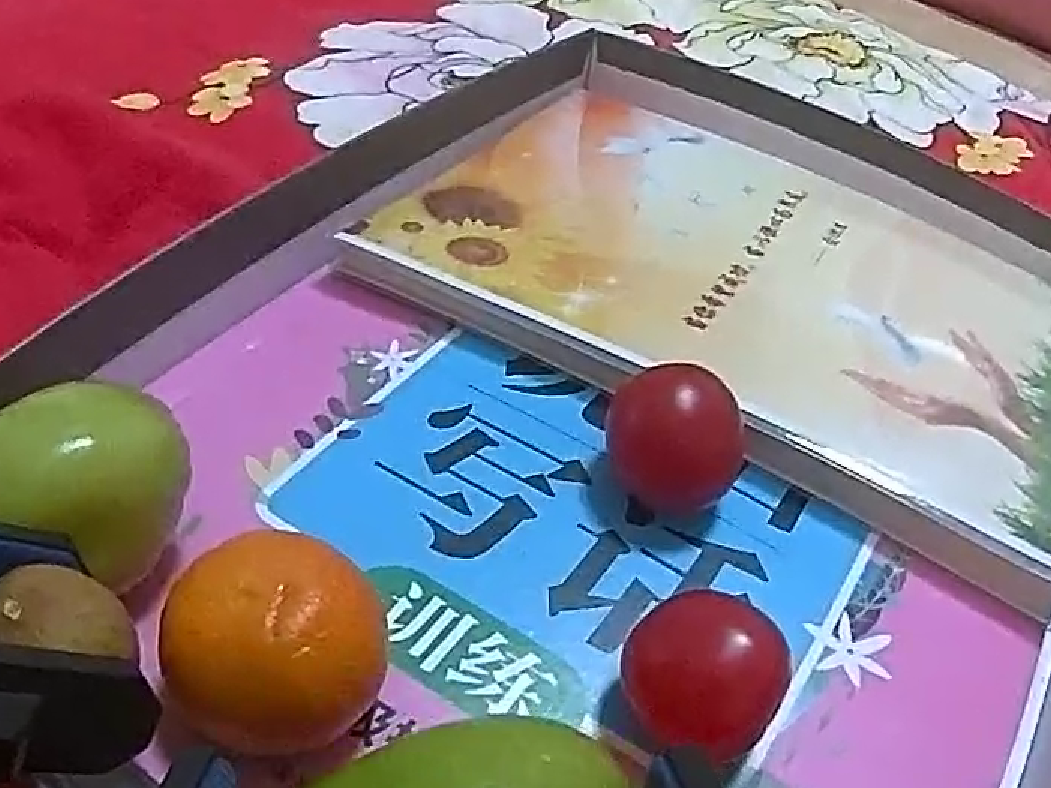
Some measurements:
> In this image, is the orange @ (275, 634) narrower than 0.01 m? Yes or no?
No.
> Estimate the real-world distance between the orange @ (275, 634) and the red fruit @ (708, 668). (Unit: m)
0.070
